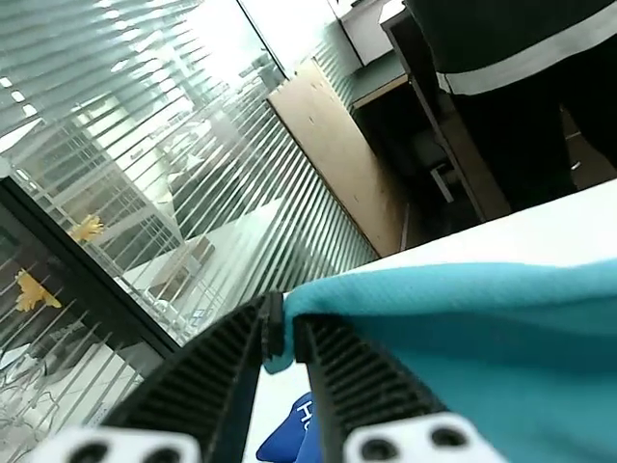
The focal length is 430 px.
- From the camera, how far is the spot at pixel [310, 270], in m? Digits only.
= 1.285
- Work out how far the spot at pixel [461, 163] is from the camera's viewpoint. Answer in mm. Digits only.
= 1576
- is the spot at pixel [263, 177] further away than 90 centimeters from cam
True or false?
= True.
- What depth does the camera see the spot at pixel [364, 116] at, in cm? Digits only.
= 216.9
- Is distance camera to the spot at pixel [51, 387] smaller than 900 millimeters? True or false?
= True.
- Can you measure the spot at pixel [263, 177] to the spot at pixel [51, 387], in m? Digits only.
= 0.802
